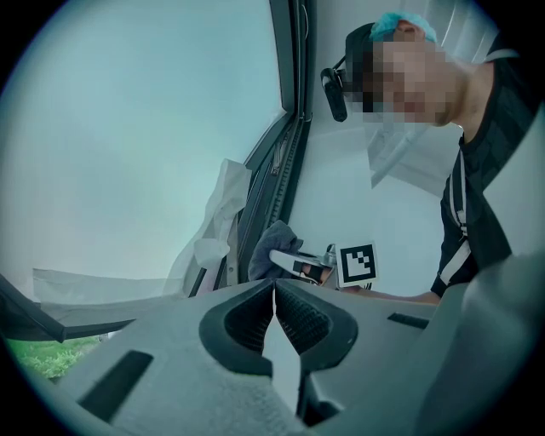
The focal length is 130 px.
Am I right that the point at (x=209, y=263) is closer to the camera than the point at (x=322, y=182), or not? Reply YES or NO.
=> YES.
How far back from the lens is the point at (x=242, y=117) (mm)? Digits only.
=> 294
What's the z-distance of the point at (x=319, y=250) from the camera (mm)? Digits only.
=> 336
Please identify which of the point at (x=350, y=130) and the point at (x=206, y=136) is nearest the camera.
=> point at (x=206, y=136)
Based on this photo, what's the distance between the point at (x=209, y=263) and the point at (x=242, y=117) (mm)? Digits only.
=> 380
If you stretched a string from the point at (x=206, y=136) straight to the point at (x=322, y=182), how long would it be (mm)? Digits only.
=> 352
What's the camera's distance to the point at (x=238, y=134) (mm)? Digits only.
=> 310
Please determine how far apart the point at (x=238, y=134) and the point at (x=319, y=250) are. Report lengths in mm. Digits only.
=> 390
